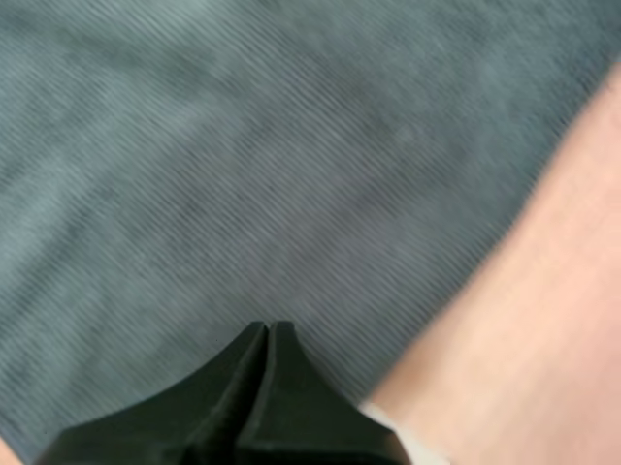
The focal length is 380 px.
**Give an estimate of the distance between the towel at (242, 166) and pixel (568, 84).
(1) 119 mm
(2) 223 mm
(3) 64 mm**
1

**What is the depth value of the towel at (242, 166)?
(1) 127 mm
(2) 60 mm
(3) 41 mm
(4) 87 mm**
1

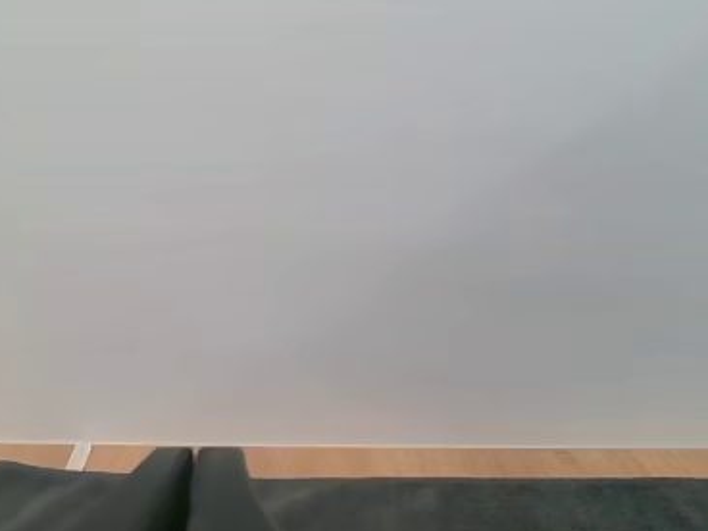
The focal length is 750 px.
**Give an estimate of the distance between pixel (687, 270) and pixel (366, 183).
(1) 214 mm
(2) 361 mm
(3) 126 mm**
1

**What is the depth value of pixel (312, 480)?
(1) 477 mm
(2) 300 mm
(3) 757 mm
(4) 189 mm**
1

